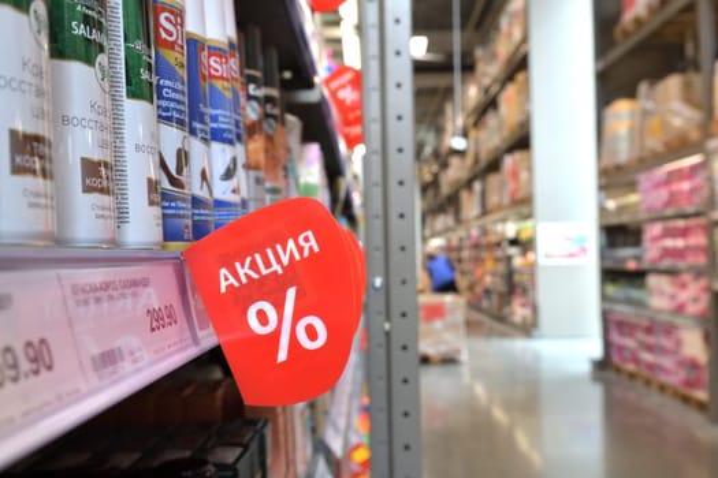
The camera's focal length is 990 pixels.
farther from camera: the white price label at (126,317) or the aerosol spray can at (255,118)?
A: the aerosol spray can
B: the white price label
A
